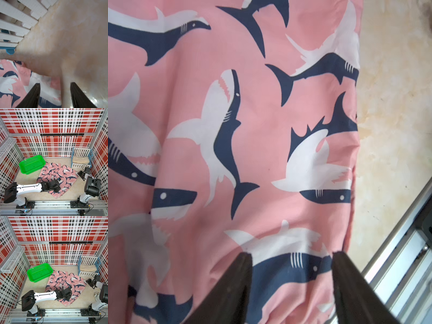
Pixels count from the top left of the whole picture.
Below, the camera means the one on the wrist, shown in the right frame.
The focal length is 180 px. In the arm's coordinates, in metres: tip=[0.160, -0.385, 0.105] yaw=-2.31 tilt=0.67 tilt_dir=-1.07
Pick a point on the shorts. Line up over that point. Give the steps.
Shorts: pixel (197, 140)
Where the gripper would land: (266, 228)
Error right in the image: about -0.069 m
Error up in the image: about 0.080 m
Image right, in the arm's axes = (cos(yaw), sin(yaw)) = (cos(-2.31), sin(-2.31)) = (-0.674, -0.739)
Image up, in the arm's axes = (-sin(yaw), cos(yaw)) = (0.739, -0.674)
Move = error right * image right + error up * image up = -0.069 * (-0.674, -0.739) + 0.080 * (0.739, -0.674) = (0.106, -0.003) m
Target = tip + move = (0.160, -0.385) + (0.106, -0.003) = (0.266, -0.388) m
Distance to move = sqrt(0.106^2 + (-0.003)^2) = 0.106 m
Already lined up (within 0.02 m)? 0.106 >= 0.02, so no
